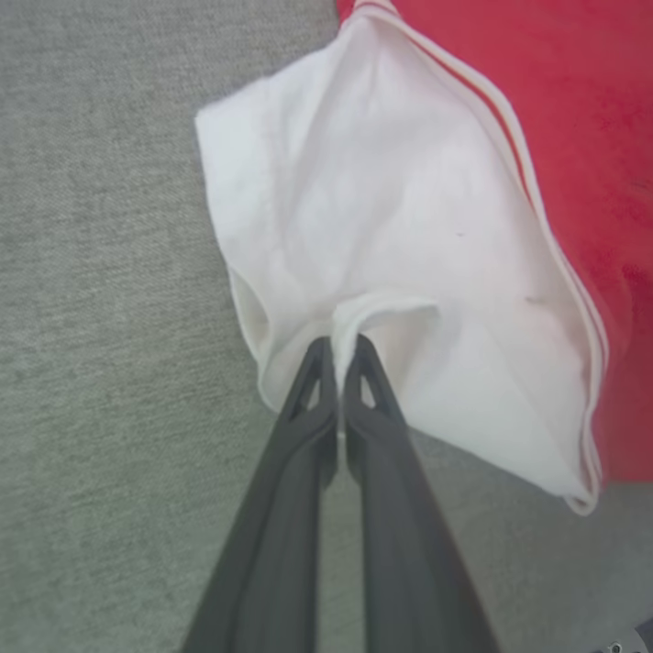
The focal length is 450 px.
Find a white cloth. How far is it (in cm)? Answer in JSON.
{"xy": [384, 244], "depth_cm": 12.9}
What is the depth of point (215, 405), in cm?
11.9
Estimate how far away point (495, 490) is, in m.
0.138
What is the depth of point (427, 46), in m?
0.140
